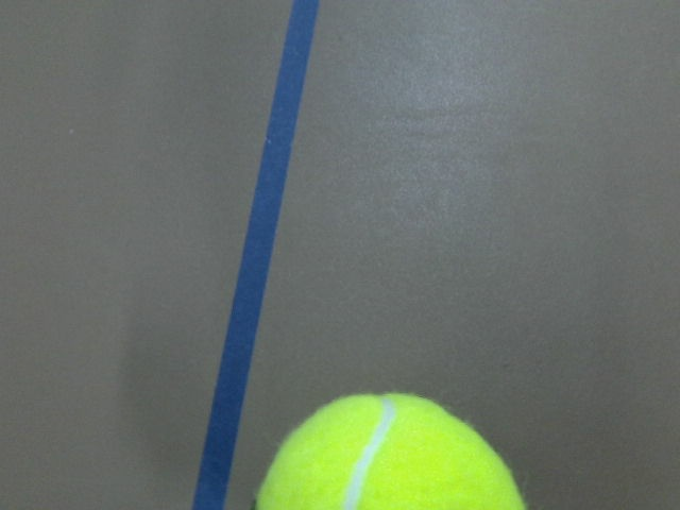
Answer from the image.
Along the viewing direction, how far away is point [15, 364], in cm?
Roughly 17.3 centimeters from the viewpoint.
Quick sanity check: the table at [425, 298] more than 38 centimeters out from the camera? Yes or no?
No.
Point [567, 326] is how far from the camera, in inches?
The camera is 6.9 inches from point [567, 326].
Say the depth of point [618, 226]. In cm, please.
Around 18.2 centimeters.
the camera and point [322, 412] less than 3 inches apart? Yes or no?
No.
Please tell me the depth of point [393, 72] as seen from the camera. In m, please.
Estimated at 0.194 meters.
